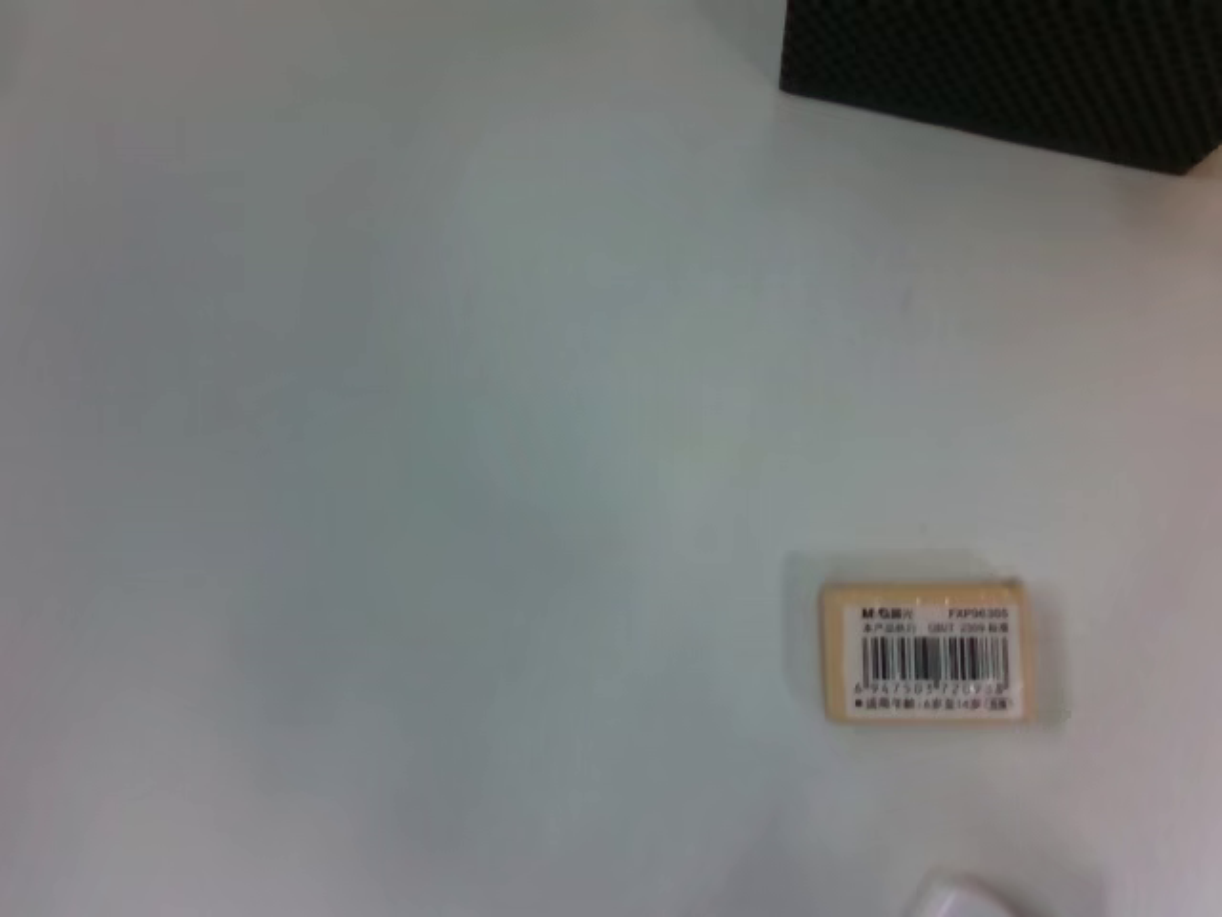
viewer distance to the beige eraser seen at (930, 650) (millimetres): 180
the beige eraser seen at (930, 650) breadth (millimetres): 21
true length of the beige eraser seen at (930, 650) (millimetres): 31
